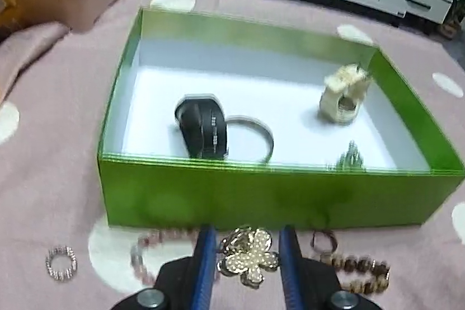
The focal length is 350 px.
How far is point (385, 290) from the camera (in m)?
0.234
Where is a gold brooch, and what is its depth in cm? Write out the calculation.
Pixel: (247, 257)
Opposite edges: (238, 276), (263, 229)
Apparent size = √((263 − 238)² + (276 − 229)²) = 53 px
Real size ≈ 1.9 cm
Distance from the camera = focal length × real size ÷ apparent size = 350 × 1.9 ÷ 53 = 12.5 cm
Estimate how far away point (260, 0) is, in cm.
58.4
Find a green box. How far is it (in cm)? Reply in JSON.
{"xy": [154, 192], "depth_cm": 19.9}
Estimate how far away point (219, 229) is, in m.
0.238
